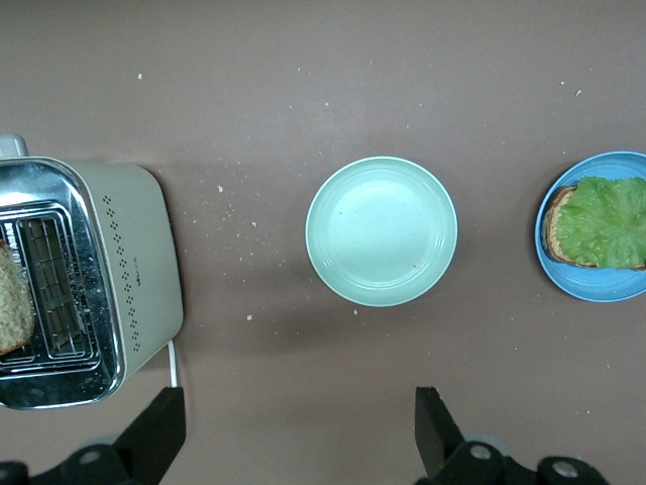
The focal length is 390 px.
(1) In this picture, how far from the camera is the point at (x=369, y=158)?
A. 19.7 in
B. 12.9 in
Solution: A
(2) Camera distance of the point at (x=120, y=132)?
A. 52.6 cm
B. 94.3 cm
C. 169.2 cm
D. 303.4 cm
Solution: A
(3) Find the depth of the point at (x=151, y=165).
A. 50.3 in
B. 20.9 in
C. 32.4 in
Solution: B
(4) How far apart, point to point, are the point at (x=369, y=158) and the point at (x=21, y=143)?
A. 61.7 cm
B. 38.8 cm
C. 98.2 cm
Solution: B
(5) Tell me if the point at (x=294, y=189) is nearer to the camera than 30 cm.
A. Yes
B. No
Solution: B
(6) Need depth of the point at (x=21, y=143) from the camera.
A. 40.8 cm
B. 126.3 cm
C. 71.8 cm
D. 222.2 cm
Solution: A
